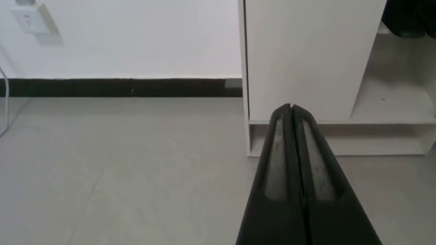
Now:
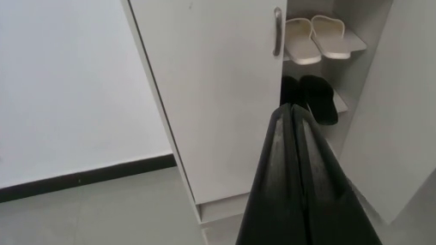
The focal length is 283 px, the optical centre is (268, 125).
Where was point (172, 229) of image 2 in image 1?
[217, 156]
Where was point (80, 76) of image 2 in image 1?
out of view
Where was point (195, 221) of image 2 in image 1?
[244, 154]
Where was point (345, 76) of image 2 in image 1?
out of view
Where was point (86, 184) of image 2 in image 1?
[138, 97]
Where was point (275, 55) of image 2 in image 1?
out of view
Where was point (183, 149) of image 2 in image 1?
[257, 16]
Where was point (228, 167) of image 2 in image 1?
[305, 70]
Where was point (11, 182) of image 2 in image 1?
[69, 76]
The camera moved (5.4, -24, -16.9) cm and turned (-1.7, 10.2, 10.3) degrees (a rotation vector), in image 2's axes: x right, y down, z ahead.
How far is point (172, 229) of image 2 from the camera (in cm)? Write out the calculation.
Match in image 1: (217, 156)
Lens distortion: small
Without the rotation = (217, 156) rotated by (1.7, -10.2, -10.3) degrees = (169, 162)
Shift in y = 162 - 229 = -67 px
Pixels from centre = 162 - 125 = 37 px
Depth = (focal length * move down - pixels from centre * move ahead) / shift = (283 * (-24) - 37 * (-16.9)) / (-67) = (-6792 - (-625.3)) / (-67) = -6166.7 / (-67) = 92.0 cm
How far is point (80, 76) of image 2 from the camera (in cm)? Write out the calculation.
Match in image 1: out of view, so can't triangulate
Estimated depth: about 74.2 cm
